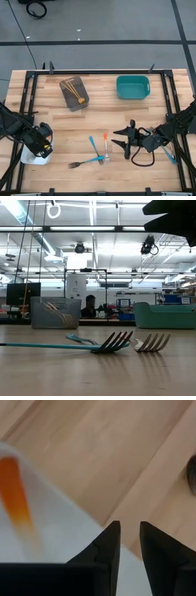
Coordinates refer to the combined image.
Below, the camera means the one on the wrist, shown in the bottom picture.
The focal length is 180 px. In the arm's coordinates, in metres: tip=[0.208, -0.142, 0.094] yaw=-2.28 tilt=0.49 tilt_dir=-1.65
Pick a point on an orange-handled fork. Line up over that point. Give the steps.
Orange-handled fork: pixel (11, 493)
Spot straight below the gripper: (89, 511)
Error right in the picture ≈ -0.079 m
Error up in the picture ≈ 0.022 m
Picture right, in the arm's axes = (cos(yaw), sin(yaw)) = (cos(-2.28), sin(-2.28)) = (-0.651, -0.759)
Picture up, in the arm's axes = (-sin(yaw), cos(yaw)) = (0.759, -0.651)
Move = error right * picture right + error up * picture up = -0.079 * (-0.651, -0.759) + 0.022 * (0.759, -0.651) = (0.068, 0.046) m
Goal = tip + move = (0.208, -0.142) + (0.068, 0.046) = (0.276, -0.096) m
Length of the move = sqrt(0.068^2 + 0.046^2) = 0.082 m
Already lined up (within 0.02 m)? 0.082 >= 0.02, so no
